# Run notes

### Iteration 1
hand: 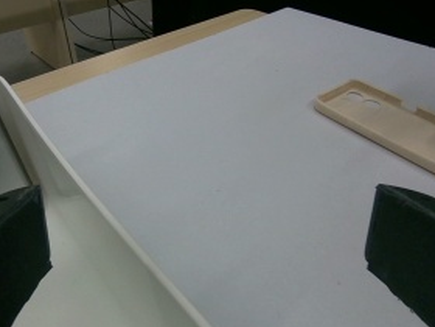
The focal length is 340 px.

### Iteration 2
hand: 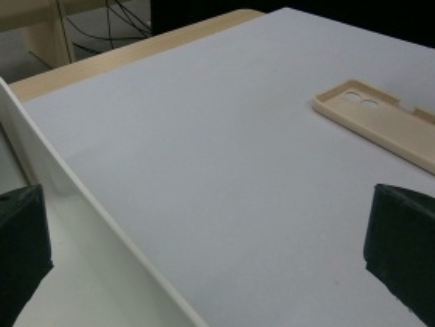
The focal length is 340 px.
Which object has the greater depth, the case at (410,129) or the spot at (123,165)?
case at (410,129)

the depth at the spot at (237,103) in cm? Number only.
39.3

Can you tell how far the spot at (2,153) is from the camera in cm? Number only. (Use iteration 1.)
22.1

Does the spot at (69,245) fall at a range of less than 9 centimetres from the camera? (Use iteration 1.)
No.

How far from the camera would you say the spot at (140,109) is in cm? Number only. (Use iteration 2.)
37.1

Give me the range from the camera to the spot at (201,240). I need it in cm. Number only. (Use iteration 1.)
24.6

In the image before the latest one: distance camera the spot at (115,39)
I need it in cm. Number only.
209.7

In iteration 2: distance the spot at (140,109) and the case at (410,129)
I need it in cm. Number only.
28.5

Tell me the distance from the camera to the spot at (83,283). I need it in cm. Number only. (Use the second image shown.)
20.8

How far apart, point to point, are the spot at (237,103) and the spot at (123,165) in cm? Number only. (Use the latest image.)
15.8

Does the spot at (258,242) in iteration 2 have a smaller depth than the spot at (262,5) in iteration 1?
Yes.

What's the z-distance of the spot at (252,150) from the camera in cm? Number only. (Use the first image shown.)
33.1

